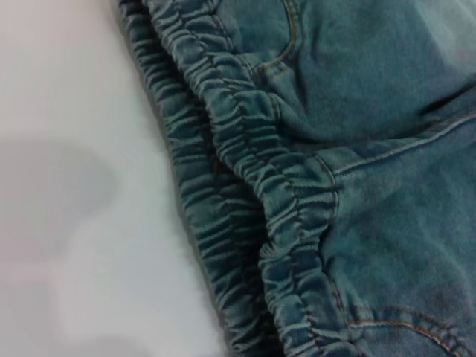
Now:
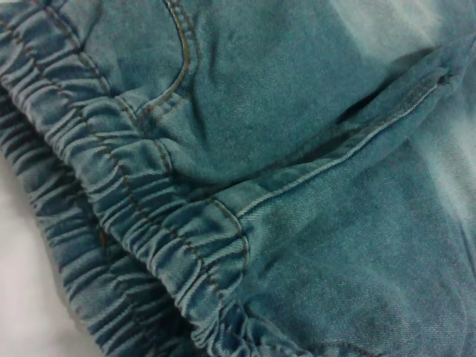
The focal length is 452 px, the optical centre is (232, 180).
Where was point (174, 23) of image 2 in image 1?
[284, 7]
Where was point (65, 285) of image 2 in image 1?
[183, 197]
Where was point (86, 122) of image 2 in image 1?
[216, 68]
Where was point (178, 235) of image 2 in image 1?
[282, 173]
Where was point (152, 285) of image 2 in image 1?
[250, 213]
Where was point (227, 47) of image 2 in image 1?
[327, 33]
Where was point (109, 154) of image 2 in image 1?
[232, 95]
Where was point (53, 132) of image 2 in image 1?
[191, 69]
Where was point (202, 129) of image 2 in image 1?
[303, 95]
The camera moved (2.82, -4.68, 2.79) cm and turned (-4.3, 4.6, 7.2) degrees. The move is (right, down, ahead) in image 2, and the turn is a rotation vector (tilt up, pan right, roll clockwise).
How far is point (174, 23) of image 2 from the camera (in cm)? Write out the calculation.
In image 1: (284, 7)
Lens distortion: small
With the camera's turn undone = (284, 7) rotated by (4.3, -4.6, -7.2) degrees = (224, -35)
Shift in y = -35 − 23 = -58 px
Pixels from centre = -35 − 180 = -215 px
Depth = (focal length × move down − pixels from centre × move ahead) / shift = (452 × (-4.68) − (-215) × 2.79) / (-58) = (-2115.36 − (-599.85)) / (-58) = -1515.51 / (-58) = 26.1 cm
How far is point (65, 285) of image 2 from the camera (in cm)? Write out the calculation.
In image 1: (183, 197)
Lens distortion: small
With the camera's turn undone = (183, 197) rotated by (4.3, -4.6, -7.2) degrees = (146, 172)
Shift in y = 172 − 285 = -113 px
Pixels from centre = 172 − 180 = -8 px
Depth = (focal length × move down − pixels from centre × move ahead) / shift = (452 × (-4.68) − (-8) × 2.79) / (-113) = (-2115.36 − (-22.32)) / (-113) = -2093.04 / (-113) = 18.5 cm
